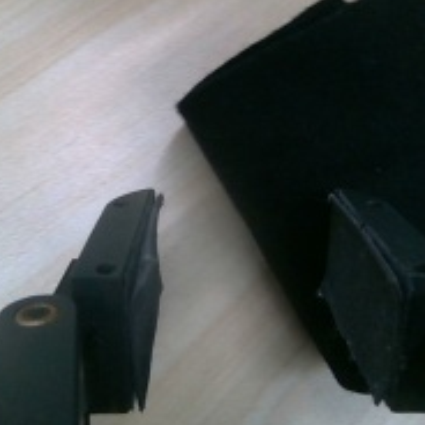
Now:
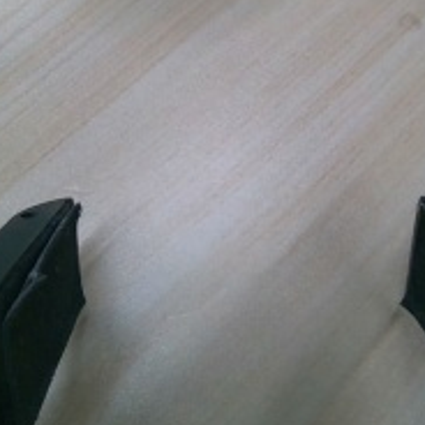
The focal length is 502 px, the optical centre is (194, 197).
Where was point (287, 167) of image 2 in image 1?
[170, 164]
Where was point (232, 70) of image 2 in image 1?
[134, 71]
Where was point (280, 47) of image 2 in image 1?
[180, 55]
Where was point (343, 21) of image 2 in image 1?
[237, 39]
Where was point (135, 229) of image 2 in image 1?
[29, 206]
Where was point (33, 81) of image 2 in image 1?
out of view
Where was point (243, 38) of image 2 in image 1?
[148, 42]
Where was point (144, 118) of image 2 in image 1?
[48, 106]
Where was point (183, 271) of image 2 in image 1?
[68, 246]
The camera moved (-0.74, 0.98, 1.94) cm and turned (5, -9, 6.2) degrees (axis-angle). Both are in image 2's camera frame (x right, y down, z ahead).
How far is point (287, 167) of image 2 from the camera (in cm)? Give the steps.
In image 1: (170, 164)
Lens distortion: small
With the camera's turn undone = (170, 164) rotated by (-5, 9, -6.2) degrees = (248, 206)
Shift in x = 248 - 287 = -39 px
Pixels from centre = 248 - 194 = 54 px
Depth = (focal length · move right - pixels from centre · move ahead) / shift = (502 · (-0.74) - 54 · 1.94) / (-39) = (-371.48 - 104.76) / (-39) = -476.24 / (-39) = 12.2 cm
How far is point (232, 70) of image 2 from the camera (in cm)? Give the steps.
In image 1: (134, 71)
Lens distortion: small
With the camera's turn undone = (134, 71) rotated by (-5, 9, -6.2) degrees = (203, 120)
Shift in y = 120 - 70 = 50 px
Pixels from centre = 120 - 197 = -77 px
Depth = (focal length · move down - pixels from centre · move ahead) / shift = (502 · 0.98 - (-77) · 1.94) / 50 = (491.96 - (-149.38)) / 50 = 641.34 / 50 = 12.8 cm
